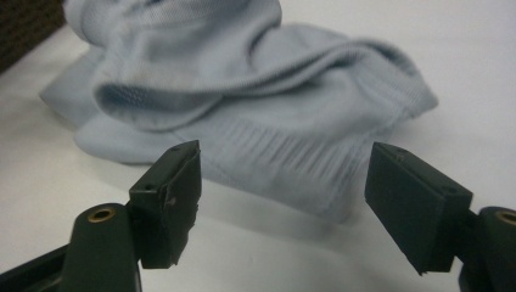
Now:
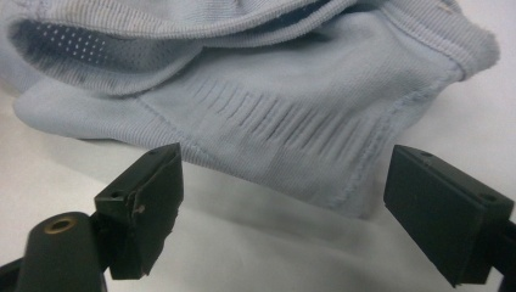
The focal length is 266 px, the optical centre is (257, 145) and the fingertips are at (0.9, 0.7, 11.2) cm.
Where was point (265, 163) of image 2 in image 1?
[269, 181]
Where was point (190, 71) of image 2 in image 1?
[213, 111]
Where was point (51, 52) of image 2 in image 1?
[116, 101]
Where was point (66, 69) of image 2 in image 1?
[124, 112]
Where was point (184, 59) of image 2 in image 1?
[209, 103]
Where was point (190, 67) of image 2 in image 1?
[213, 109]
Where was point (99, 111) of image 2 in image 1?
[143, 142]
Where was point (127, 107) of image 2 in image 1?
[165, 139]
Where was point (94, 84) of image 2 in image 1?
[142, 122]
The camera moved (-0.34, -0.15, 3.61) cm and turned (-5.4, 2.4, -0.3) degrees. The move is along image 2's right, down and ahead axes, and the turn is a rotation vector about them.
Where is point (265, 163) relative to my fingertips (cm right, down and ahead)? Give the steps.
Match in image 1: (269, 181)
Lens distortion: small
With the camera's turn undone = (269, 181) rotated by (5.4, -2.4, 0.3) degrees = (258, 156)
Shift in x = 258 - 265 = -7 px, too small to triangulate
Depth: about 11.2 cm
Right of the camera = (x - centre x) * depth / focal length = (265 - 257) * 11.2 / 266 = 0.3 cm
Down from the camera = (y - centre y) * depth / focal length = (163 - 145) * 11.2 / 266 = 0.8 cm
From the fingertips = (right, down, depth) - fingertips = (0.3, 0.8, 11.2) - (0.9, 0.7, 11.2) = (-0.6, 0.1, 0.0) cm
Between the fingers? yes
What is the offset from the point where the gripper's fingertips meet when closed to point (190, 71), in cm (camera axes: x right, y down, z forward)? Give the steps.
Match in image 1: (213, 111)
Lens distortion: small, but the parallax is too slight for a reliable depth
Depth: about 12.7 cm
Right of the camera = (x - centre x) * depth / focal length = (190 - 257) * 12.7 / 266 = -3.2 cm
Down from the camera = (y - centre y) * depth / focal length = (71 - 145) * 12.7 / 266 = -3.5 cm
From the fingertips = (right, down, depth) - fingertips = (-3.2, -3.5, 12.7) - (0.9, 0.7, 11.2) = (-4.1, -4.2, 1.5) cm
Between the fingers? no
